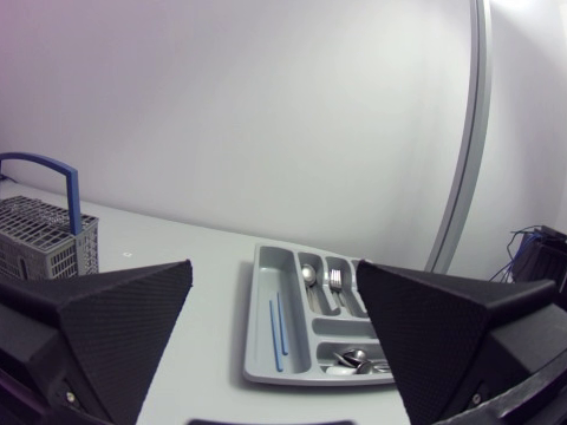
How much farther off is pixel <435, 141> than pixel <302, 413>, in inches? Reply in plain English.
Around 21.9 inches deeper.
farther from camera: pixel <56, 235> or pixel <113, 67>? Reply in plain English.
The more distant is pixel <113, 67>.
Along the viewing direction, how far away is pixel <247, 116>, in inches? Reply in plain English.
Roughly 28.2 inches from the viewpoint.
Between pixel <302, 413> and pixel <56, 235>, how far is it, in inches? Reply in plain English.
It comes to 15.4 inches.
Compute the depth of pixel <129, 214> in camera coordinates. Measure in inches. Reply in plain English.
Its depth is about 28.4 inches.
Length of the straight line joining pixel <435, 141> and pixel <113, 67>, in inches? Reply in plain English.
approx 42.8 inches
